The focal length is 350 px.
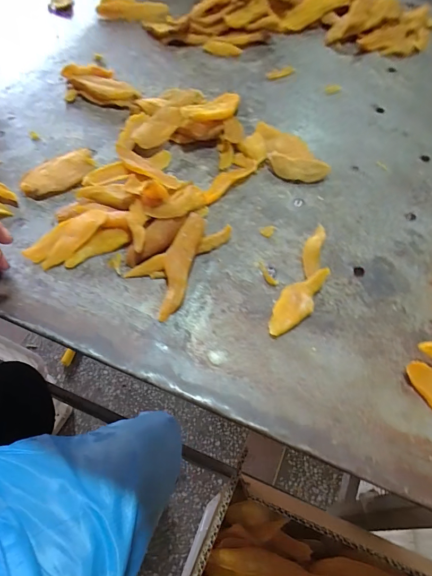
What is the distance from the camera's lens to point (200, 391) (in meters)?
0.307

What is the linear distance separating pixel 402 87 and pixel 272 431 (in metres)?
0.666

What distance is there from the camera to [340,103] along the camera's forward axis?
0.676m

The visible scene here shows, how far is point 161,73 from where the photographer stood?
2.296 ft

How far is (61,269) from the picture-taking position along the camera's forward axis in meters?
0.383

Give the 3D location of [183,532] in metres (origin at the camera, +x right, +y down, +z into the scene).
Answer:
(-0.085, 0.653, 0.810)

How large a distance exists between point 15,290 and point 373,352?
1.218ft

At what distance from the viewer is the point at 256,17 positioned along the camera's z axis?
30.79 inches

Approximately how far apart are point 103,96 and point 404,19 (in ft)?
1.995

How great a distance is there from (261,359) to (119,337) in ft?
0.461

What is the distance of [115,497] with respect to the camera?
0.410 meters

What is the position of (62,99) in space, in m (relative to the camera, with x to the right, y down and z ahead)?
(-0.241, -0.274, 0.600)

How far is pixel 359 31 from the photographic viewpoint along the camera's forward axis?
80.5 cm

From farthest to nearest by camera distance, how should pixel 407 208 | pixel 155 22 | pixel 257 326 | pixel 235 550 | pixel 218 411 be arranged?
1. pixel 155 22
2. pixel 407 208
3. pixel 235 550
4. pixel 257 326
5. pixel 218 411

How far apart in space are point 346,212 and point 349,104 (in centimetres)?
25.5

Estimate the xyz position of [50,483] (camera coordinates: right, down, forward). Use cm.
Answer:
(-22.0, 26.1, 40.3)

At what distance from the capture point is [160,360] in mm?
321

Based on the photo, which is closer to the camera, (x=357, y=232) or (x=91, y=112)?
(x=357, y=232)

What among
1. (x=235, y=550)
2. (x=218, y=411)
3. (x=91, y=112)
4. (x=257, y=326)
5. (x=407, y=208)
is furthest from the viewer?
(x=91, y=112)

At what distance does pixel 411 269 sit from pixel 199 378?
0.290 metres

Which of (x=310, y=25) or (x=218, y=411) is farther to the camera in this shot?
(x=310, y=25)

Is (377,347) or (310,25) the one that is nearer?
(377,347)

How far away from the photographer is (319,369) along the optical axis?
1.111 ft
